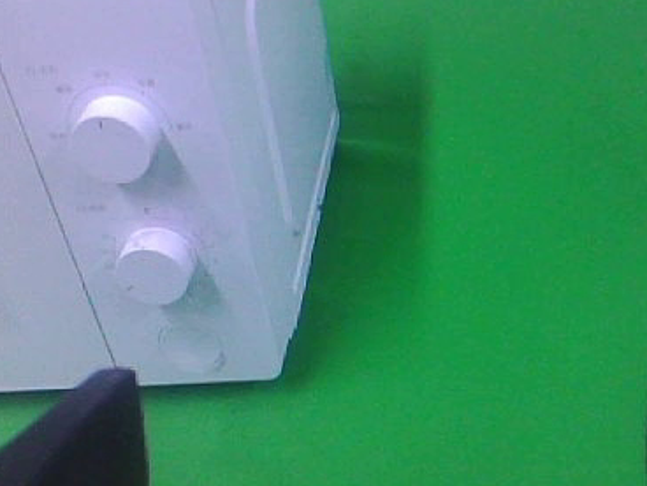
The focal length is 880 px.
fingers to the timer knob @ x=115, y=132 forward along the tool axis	20.4 centimeters
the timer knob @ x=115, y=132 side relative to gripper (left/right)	left
